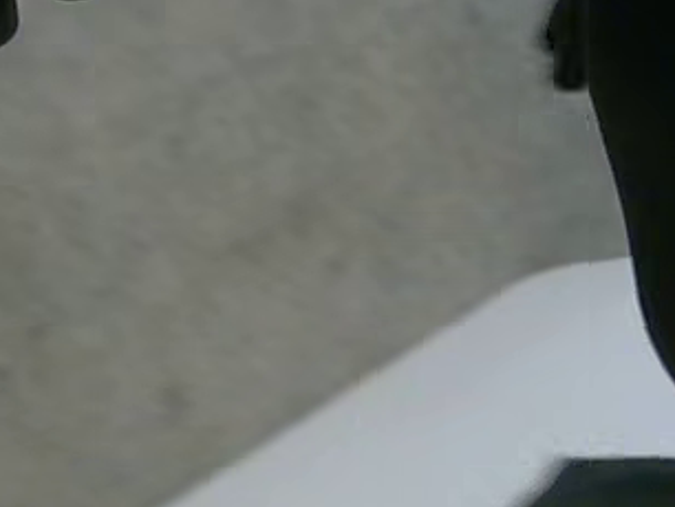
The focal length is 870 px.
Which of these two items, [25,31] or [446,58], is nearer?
[25,31]

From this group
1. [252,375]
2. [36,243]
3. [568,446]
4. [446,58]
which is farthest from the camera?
[446,58]

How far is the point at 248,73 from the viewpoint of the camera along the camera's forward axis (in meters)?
0.762

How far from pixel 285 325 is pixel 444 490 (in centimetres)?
28.8

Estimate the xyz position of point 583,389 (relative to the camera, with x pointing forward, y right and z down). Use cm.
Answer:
(56.8, 15.5, 8.7)

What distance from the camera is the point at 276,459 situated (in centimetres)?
66.5

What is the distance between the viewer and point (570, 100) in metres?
1.025

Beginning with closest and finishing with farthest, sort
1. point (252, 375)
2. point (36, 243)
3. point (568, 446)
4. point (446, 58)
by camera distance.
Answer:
point (568, 446) → point (36, 243) → point (252, 375) → point (446, 58)

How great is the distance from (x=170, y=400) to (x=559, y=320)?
1.065 feet

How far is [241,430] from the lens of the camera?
2.337 feet

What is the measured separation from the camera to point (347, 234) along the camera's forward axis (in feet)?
2.644

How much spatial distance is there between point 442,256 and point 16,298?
0.428 metres

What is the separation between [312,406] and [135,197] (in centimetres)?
23.9

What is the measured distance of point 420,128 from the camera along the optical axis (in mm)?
879

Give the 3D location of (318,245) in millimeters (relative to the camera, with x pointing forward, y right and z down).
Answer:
(785, -18, -6)

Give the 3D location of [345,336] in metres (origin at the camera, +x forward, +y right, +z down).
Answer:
(0.789, 0.005, 0.075)

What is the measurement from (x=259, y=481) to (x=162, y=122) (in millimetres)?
299

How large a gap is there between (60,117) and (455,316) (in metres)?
0.430

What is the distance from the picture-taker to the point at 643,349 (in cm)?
59.5

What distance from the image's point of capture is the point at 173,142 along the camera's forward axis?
0.709 meters

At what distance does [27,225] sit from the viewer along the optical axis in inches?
24.62

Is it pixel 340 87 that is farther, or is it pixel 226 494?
pixel 340 87

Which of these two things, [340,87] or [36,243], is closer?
[36,243]
